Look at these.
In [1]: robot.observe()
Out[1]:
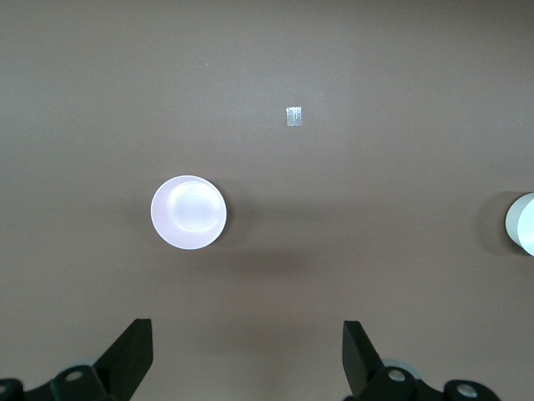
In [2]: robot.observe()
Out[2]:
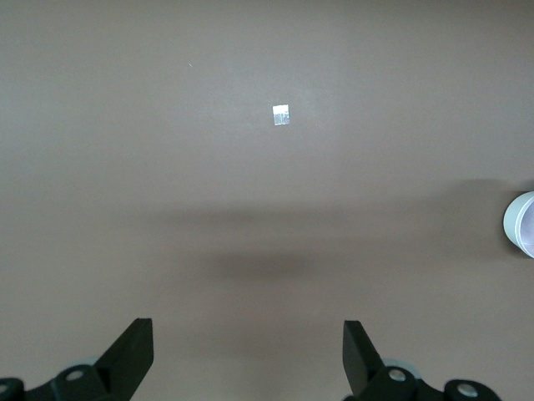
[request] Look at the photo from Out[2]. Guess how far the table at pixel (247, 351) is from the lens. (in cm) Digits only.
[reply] 59.9
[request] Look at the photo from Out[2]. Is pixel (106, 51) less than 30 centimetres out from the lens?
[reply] no
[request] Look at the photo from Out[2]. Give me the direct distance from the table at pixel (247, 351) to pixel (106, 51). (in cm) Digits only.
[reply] 56.2
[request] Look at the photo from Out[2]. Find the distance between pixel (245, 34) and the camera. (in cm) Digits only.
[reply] 49.3
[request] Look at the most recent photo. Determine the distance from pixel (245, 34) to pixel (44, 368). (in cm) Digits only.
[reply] 69.9
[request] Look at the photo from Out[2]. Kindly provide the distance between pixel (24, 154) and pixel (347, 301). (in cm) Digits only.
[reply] 60.4
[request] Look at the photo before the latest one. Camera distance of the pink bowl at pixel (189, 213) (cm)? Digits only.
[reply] 55.7
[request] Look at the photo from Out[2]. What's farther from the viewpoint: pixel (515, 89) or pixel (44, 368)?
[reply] pixel (44, 368)
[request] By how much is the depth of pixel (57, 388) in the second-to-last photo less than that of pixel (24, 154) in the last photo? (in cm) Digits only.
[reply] 43.0
